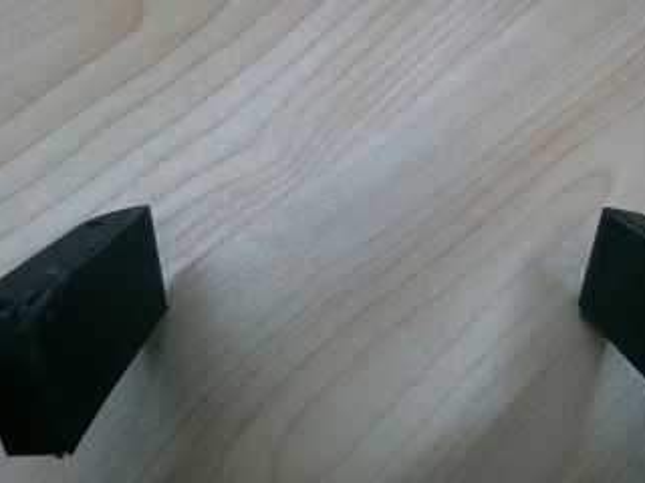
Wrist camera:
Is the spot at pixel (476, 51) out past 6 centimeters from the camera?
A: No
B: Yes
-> B
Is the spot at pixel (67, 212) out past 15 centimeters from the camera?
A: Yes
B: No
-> B
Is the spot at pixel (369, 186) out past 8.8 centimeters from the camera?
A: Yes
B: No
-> A
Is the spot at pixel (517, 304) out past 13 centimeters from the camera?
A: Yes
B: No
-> B
